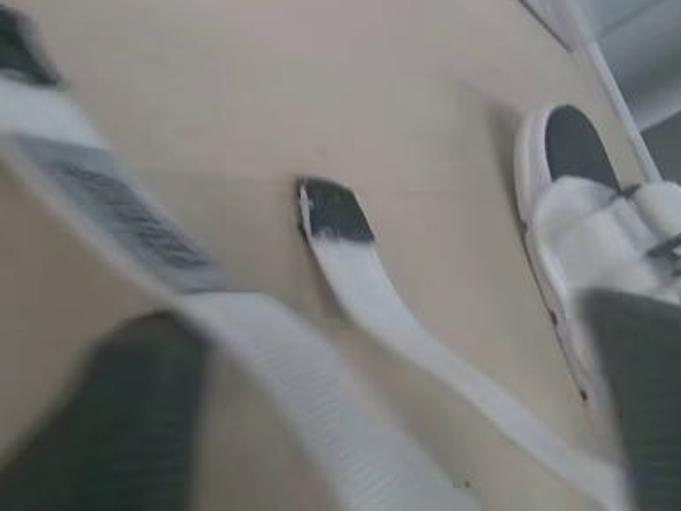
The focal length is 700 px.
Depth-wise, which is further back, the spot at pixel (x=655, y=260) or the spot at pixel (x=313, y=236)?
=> The spot at pixel (x=655, y=260) lies farther out.
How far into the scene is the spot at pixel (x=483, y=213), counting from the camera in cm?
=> Around 29.0 cm.
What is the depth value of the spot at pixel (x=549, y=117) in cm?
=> I'd estimate 30.5 cm.
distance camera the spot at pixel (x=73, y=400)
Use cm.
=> The camera is 7.6 cm from the spot at pixel (x=73, y=400).
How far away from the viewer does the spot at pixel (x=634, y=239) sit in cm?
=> It's 27.2 cm away.
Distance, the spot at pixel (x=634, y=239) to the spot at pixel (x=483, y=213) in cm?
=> Roughly 5.9 cm.
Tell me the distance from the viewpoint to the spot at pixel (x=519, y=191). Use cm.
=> Around 28.7 cm.
